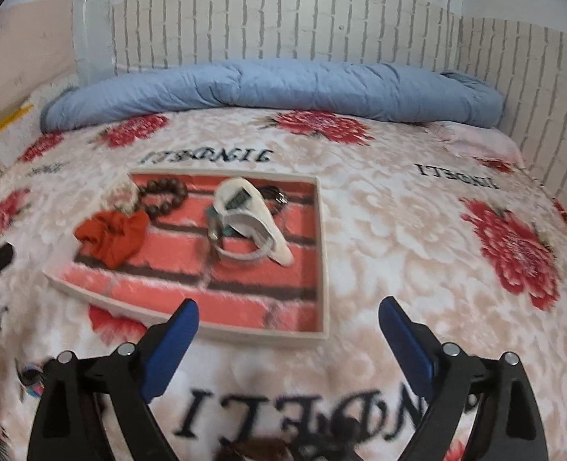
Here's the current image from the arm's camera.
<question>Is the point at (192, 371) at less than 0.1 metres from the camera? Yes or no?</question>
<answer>No.</answer>
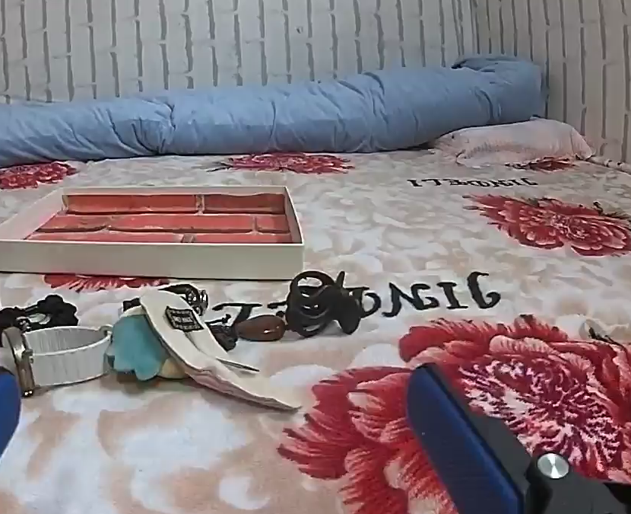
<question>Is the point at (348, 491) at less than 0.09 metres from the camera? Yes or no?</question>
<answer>No.</answer>
